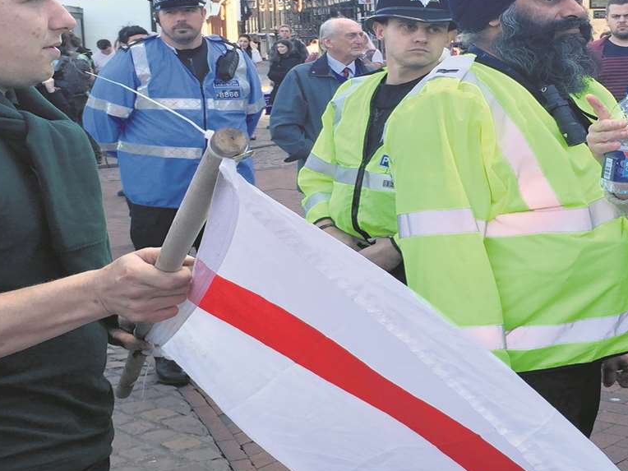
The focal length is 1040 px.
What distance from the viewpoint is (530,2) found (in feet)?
9.04

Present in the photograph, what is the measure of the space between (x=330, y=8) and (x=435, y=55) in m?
61.8

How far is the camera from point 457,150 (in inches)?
99.1

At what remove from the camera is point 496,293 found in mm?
2490

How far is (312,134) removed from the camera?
21.8ft

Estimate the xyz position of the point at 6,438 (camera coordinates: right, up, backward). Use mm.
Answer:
(-517, -344, -1842)

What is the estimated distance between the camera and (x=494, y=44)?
110 inches

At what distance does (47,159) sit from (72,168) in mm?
84

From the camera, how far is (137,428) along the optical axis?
5.08 m

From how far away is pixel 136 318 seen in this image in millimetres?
1721

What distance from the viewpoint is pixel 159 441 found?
4.89 meters

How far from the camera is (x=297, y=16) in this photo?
2949 inches

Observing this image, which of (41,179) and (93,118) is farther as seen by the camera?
(93,118)

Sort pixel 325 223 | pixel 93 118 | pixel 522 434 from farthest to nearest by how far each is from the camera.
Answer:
1. pixel 93 118
2. pixel 325 223
3. pixel 522 434

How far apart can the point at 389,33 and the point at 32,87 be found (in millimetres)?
2355

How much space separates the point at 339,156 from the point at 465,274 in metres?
1.73

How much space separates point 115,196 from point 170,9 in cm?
773

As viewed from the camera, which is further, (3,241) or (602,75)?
(602,75)

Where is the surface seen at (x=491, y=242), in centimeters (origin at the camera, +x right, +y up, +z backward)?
(44, -2, -257)

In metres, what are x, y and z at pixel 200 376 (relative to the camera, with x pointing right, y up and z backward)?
(-0.20, -0.25, -1.90)

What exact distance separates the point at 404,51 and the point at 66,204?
2.50 m

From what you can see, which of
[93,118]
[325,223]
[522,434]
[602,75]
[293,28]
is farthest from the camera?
[293,28]

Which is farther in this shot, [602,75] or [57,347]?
[602,75]
